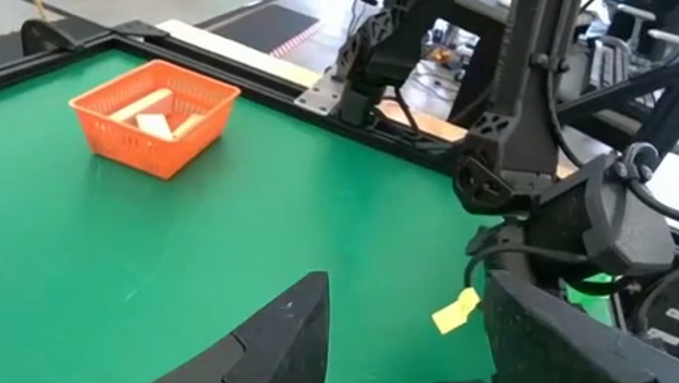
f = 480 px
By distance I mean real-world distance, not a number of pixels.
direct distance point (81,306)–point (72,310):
7 mm.
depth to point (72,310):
354 mm.
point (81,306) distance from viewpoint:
359 mm.
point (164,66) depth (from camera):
581 mm.
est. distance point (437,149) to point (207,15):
2979 mm.
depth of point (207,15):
3250 mm.
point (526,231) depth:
332 mm.
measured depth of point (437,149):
662 mm.
